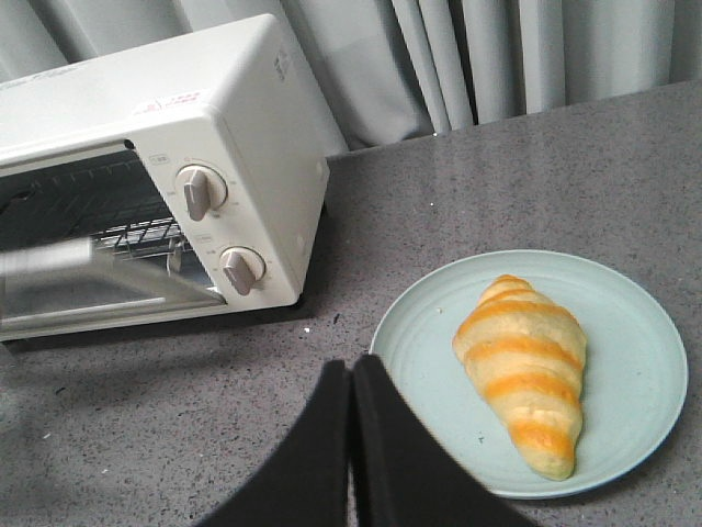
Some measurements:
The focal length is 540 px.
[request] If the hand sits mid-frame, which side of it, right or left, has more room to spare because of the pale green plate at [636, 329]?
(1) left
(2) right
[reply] 1
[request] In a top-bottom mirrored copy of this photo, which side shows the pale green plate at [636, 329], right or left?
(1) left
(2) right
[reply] 2
